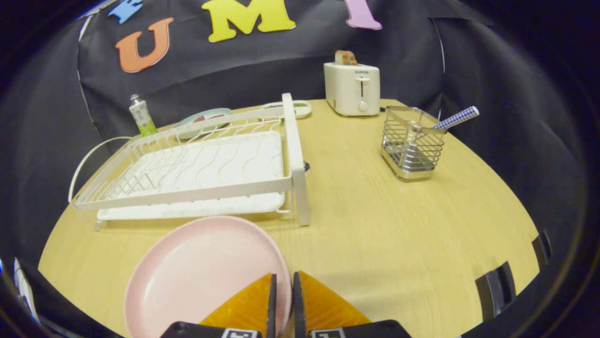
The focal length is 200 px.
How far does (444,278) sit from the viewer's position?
144mm

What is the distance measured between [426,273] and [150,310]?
0.980ft

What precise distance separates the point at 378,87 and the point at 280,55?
1.439ft

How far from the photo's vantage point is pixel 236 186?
0.200 metres

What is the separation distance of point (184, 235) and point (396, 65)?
3.261 feet

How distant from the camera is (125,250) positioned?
0.193 m

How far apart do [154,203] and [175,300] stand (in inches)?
5.45

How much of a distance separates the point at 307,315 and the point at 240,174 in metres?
0.273

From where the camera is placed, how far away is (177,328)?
0.150 ft

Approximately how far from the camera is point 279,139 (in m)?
0.427

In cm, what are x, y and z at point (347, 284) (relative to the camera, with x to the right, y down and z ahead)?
(4.8, 12.3, 15.8)

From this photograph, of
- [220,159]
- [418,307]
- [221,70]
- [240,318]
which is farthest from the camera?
[221,70]

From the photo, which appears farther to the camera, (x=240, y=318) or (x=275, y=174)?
(x=275, y=174)

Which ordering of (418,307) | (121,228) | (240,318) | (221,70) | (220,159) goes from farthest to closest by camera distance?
(221,70) > (220,159) > (121,228) > (418,307) > (240,318)

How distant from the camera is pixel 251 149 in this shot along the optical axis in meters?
0.400

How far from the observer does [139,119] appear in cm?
47.0

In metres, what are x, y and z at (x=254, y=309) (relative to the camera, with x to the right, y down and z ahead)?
(-0.024, 0.086, 0.082)

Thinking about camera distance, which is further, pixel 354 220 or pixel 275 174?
pixel 275 174

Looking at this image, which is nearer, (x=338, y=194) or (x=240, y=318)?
(x=240, y=318)

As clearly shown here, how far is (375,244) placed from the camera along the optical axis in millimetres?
199

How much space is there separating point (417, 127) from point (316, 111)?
0.441m

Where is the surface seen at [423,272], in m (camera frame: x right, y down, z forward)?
(0.136, 0.118, 0.158)

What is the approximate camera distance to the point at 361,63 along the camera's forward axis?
2.340ft
